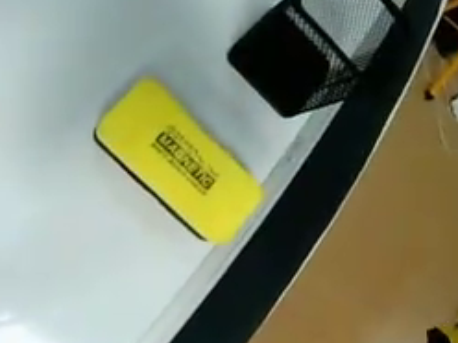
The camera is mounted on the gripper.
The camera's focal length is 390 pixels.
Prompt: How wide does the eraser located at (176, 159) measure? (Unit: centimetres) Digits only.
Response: 5.1

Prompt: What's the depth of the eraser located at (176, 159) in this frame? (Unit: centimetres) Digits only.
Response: 23.8

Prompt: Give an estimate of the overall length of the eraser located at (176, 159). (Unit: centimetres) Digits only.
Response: 11.2

